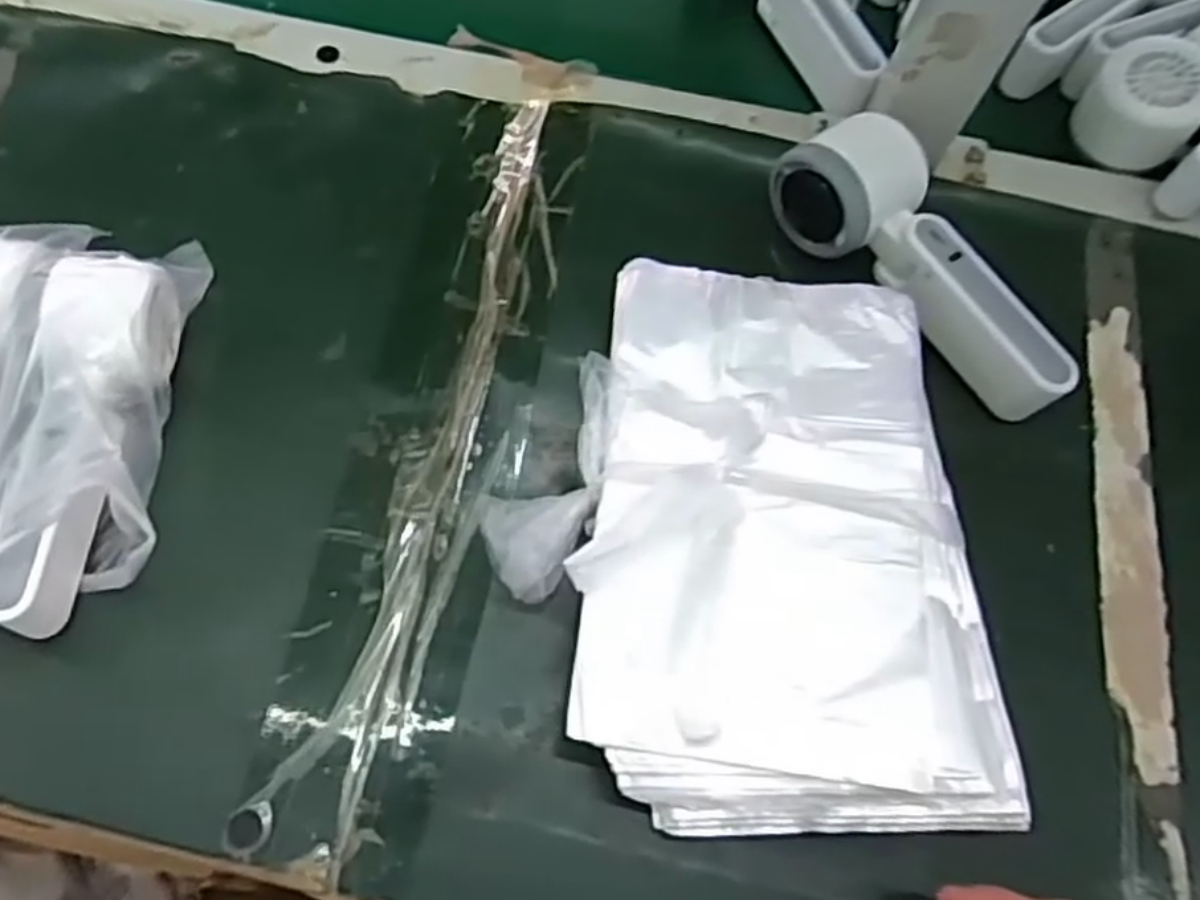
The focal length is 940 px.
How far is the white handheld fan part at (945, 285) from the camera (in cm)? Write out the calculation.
Opposite edges: (815, 134), (1019, 421)
Actual size: about 17.0 cm
Apparent size = sqrt((1019 - 815)^2 + (421 - 134)^2) = 352 px
Distance from the camera = focal length * actual size / apparent size = 940 * 17.0 / 352 = 45.4 cm
